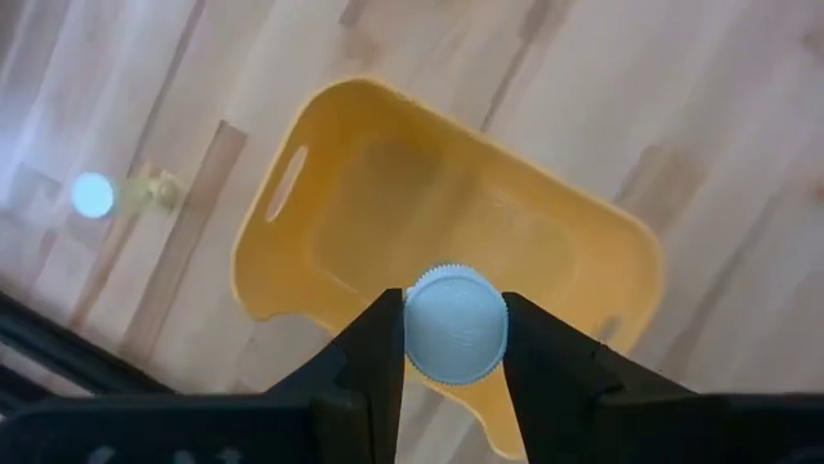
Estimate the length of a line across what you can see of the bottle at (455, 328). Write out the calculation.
Real size ~ 2.8 cm
Edge pixels: (455, 264), (455, 386)
Apparent size = 386 - 264 = 122 px
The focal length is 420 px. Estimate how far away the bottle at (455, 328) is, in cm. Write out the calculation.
Distance from the camera = focal length * real size / apparent size = 420 * 2.8 / 122 = 9.6 cm
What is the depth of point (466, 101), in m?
0.276
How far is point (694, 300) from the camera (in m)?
0.281
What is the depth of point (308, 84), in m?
0.281
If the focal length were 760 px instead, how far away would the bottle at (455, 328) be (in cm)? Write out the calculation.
Distance from the camera = focal length * real size / apparent size = 760 * 2.8 / 122 = 17.4 cm
